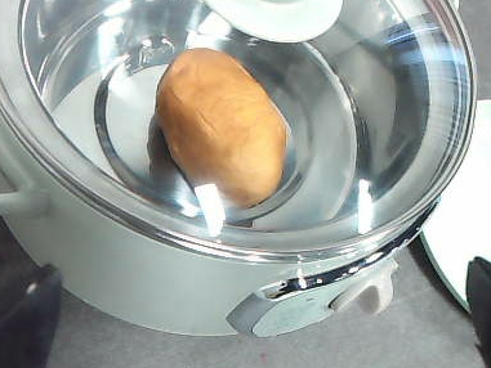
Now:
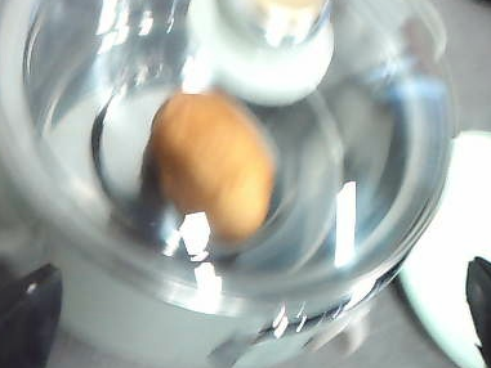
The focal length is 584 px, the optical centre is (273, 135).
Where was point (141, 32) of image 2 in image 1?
[143, 4]
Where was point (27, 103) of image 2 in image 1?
[23, 63]
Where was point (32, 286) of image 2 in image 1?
on the gripper
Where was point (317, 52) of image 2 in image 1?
out of view
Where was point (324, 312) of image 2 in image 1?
[347, 264]
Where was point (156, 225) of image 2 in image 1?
[166, 197]
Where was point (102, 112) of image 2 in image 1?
[106, 83]
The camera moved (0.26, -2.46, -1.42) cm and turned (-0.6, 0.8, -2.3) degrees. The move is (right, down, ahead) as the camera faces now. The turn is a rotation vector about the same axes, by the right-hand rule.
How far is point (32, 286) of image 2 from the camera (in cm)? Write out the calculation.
In image 1: it moves with the camera, so can't triangulate
Depth ~ 11.3 cm
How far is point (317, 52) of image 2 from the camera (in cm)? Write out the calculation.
In image 1: out of view, so can't triangulate
Depth ~ 27.3 cm
